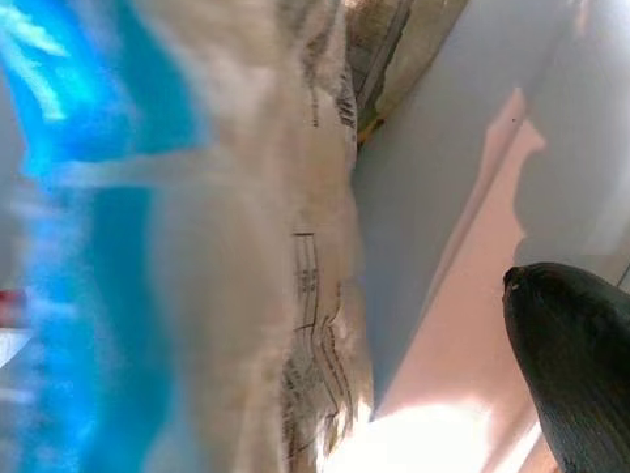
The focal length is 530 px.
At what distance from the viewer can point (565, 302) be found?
0.080 m

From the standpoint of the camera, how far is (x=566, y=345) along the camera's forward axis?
0.082m

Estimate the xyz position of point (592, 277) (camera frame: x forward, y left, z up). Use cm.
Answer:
(8.3, -4.3, -0.6)

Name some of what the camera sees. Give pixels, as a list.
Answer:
- packet (148, 234)

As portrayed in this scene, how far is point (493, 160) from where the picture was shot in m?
0.109

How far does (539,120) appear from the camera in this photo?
0.357 feet

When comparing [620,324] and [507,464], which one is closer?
[620,324]

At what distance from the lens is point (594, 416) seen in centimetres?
7.9

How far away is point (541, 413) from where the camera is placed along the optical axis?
0.095 metres

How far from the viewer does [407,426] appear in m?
0.109

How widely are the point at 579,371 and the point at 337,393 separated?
38mm

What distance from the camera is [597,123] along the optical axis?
102 mm

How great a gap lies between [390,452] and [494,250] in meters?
0.047

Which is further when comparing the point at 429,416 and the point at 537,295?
the point at 429,416

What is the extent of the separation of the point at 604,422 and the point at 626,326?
0.014 meters

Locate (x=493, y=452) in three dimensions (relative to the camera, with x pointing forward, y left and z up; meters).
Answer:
(0.112, -0.037, -0.045)
